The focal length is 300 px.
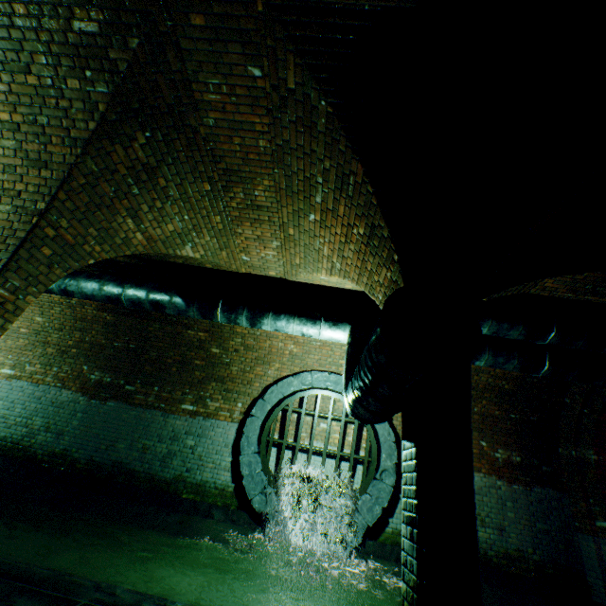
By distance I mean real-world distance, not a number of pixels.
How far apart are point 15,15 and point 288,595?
774 cm

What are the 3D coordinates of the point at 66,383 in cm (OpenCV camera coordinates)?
(-606, 208, 777)

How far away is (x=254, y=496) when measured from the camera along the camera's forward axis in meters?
6.30

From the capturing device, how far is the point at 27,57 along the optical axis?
3113 mm

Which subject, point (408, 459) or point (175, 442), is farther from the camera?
point (175, 442)

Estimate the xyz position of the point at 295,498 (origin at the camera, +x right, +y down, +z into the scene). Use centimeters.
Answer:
(-15, 421, 653)

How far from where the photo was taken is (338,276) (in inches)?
190

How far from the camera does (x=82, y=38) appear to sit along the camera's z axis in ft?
9.62

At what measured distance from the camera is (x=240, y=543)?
5.70 metres

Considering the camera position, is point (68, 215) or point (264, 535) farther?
point (264, 535)

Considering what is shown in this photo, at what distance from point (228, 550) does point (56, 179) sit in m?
6.35

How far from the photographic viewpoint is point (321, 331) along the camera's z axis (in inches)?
225

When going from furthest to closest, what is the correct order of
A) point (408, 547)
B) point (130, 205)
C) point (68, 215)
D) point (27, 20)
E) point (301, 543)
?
point (301, 543) > point (130, 205) > point (68, 215) > point (27, 20) > point (408, 547)

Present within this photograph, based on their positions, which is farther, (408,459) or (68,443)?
(68,443)

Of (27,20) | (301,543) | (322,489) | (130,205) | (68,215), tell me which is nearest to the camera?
(27,20)

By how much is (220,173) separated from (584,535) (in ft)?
30.8

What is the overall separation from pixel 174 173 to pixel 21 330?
775 centimetres

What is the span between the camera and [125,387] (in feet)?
25.3

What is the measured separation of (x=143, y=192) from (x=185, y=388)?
16.9 feet

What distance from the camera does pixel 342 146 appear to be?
312 cm

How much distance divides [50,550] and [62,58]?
6.23 meters

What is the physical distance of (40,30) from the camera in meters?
2.96

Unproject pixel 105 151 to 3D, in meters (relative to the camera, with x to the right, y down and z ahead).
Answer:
(-2.31, -1.78, 3.54)
